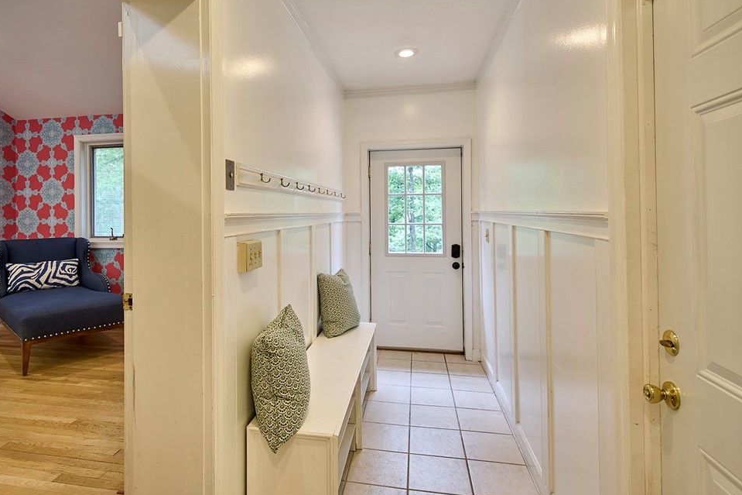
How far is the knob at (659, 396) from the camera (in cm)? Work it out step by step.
Opposite edges: (642, 388), (681, 399)
Real span ≈ 10.5 cm
Span in pixels = √((681 - 642)² + (399 - 388)²) = 41 px
Focal length ≈ 400 px
Distance from the camera = focal length · real span / span in pixels = 400 · 10.5 / 41 = 102.4 cm
